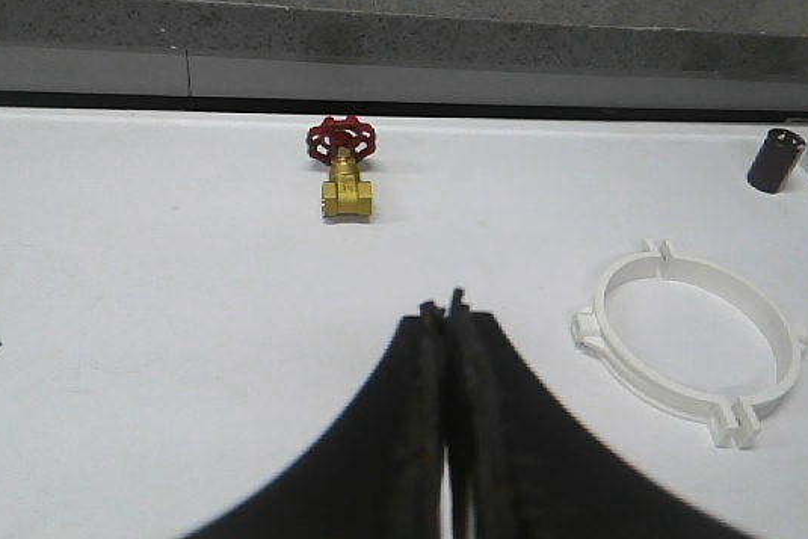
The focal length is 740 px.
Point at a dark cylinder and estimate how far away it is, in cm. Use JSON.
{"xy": [781, 150], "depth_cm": 58.9}
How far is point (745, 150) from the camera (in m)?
0.66
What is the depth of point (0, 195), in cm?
49.5
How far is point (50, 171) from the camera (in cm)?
51.9
